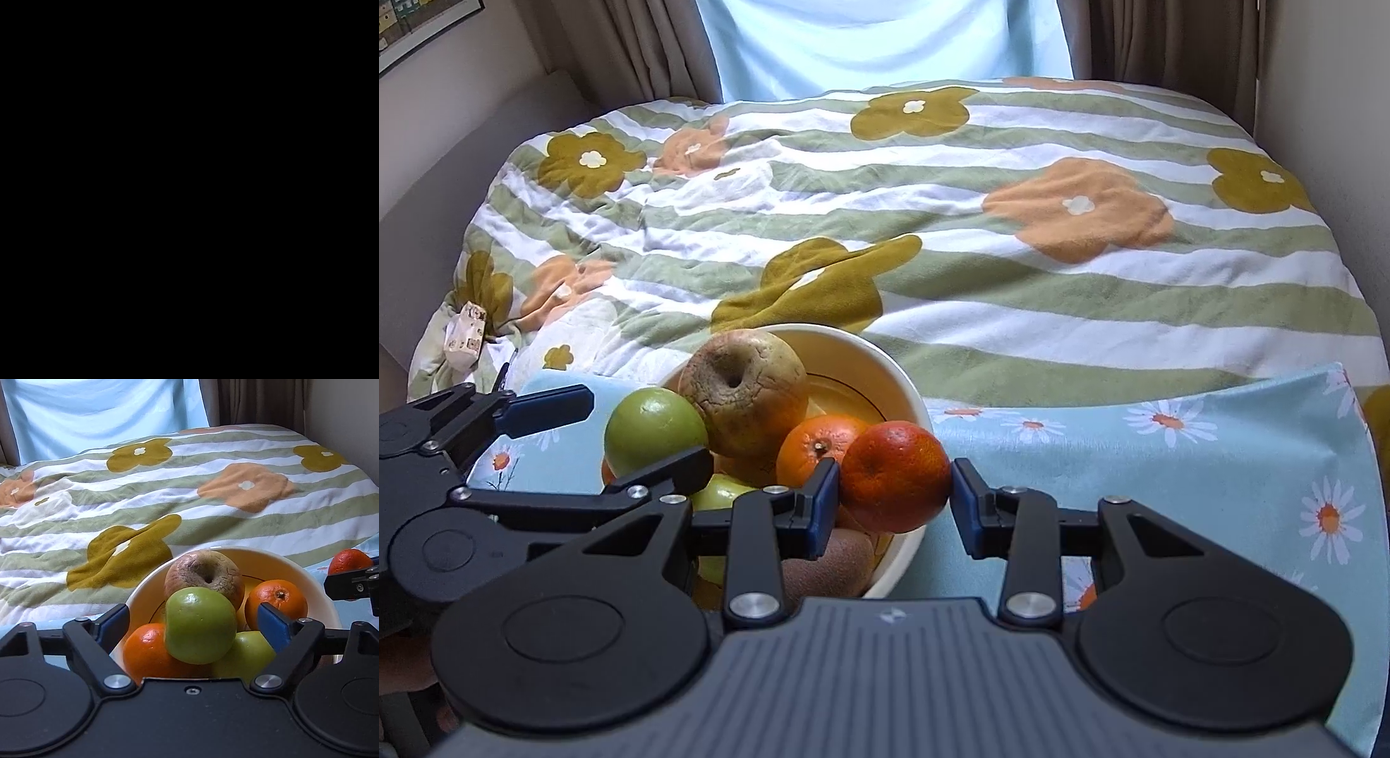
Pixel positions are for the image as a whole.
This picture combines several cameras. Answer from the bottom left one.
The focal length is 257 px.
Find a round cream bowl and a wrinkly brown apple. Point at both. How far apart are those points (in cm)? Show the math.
Round cream bowl: pixel (269, 560), depth ≈ 25.7 cm
Wrinkly brown apple: pixel (205, 574), depth ≈ 21.3 cm
Offset across the image ≈ 6.9 cm
Depth offset = 25.7 − 21.3 = 4.4 cm
Total distance = √(offset across the image² + depth offset²) = √(6.9² + 4.4²) = 8.2 cm
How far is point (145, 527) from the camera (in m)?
0.642
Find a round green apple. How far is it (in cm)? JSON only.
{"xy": [199, 626], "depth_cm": 14.9}
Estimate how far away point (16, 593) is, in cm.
52.1
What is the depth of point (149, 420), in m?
1.290
